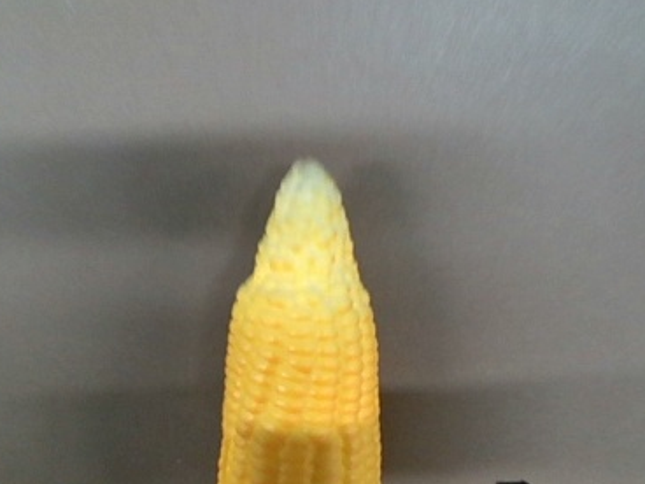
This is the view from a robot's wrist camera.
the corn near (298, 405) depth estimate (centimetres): 16
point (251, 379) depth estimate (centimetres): 16
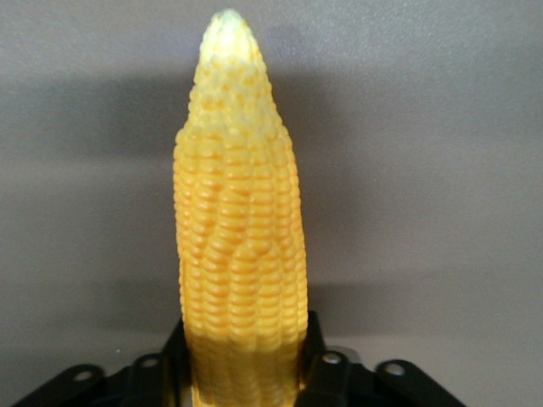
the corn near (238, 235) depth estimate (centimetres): 11
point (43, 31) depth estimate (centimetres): 12
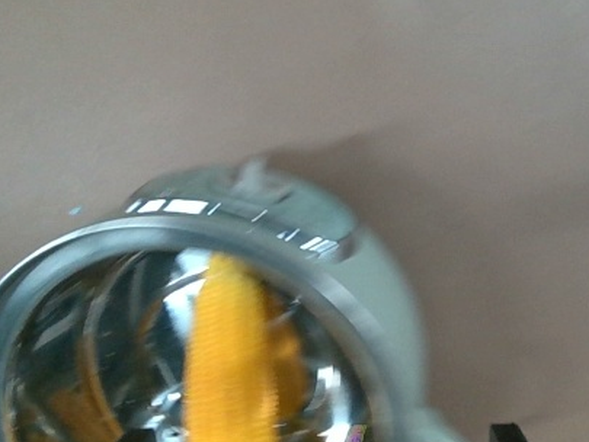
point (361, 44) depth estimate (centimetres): 36
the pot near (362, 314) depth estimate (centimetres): 25
